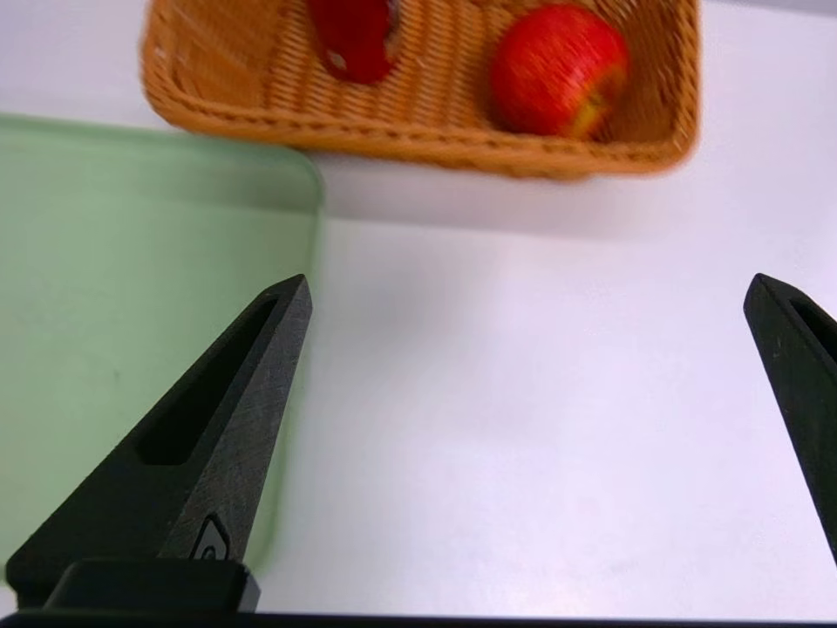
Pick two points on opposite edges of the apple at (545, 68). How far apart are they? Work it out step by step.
Physical size ≈ 8.1 cm
Edge pixels: (492, 63), (627, 77)
Apparent size = √((627 − 492)² + (77 − 63)²) = 136 px
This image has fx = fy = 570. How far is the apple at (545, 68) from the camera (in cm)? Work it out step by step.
Depth = focal length × physical size ÷ apparent size = 570 × 8.1 ÷ 136 = 33.9 cm
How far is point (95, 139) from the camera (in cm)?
36.3
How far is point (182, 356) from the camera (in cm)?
33.9
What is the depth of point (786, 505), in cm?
35.9
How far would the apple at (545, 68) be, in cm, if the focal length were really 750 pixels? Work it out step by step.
Depth = focal length × physical size ÷ apparent size = 750 × 8.1 ÷ 136 = 44.7 cm
